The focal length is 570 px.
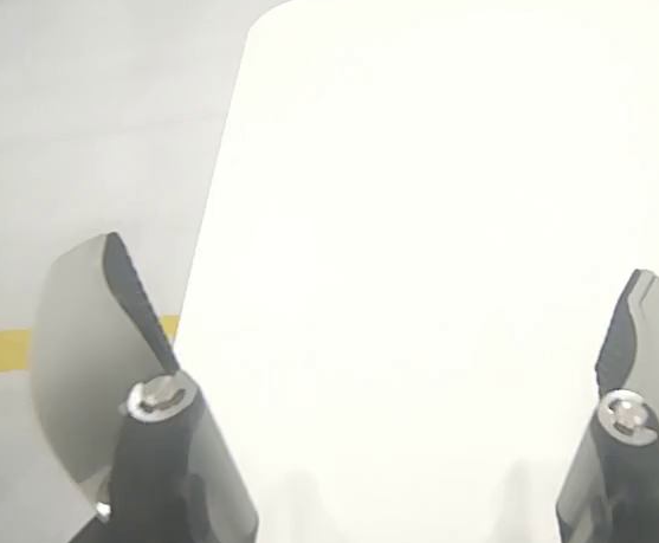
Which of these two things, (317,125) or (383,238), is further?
(317,125)

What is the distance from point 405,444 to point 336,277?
115mm

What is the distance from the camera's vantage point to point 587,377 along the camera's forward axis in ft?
0.896

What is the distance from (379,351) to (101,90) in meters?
1.793

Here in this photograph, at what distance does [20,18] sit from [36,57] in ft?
1.191

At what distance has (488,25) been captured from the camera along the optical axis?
0.458 meters

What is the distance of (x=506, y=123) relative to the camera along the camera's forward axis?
0.390 meters

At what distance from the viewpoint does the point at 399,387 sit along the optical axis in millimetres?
301

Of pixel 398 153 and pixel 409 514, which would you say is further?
pixel 398 153

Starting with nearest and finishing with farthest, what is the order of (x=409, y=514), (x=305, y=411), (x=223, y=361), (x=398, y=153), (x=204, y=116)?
(x=409, y=514) < (x=305, y=411) < (x=223, y=361) < (x=398, y=153) < (x=204, y=116)

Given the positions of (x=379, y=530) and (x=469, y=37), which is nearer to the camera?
(x=379, y=530)

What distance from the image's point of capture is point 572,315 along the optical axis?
0.968ft

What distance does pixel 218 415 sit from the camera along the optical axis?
321 millimetres

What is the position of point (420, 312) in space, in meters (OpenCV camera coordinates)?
(0.052, 0.024, 0.323)

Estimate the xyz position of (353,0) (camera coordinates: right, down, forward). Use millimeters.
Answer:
(22, -253, 530)

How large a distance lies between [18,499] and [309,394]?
105.7cm

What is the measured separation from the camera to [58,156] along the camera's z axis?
5.559 feet

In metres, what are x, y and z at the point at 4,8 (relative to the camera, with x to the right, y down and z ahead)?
(-1.308, -1.057, 2.408)

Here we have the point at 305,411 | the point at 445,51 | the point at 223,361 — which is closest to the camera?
the point at 305,411

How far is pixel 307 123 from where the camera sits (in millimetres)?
448

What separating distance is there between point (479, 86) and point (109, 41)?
1915 mm

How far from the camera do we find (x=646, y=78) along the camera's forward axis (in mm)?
378

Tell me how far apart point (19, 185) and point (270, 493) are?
64.66 inches
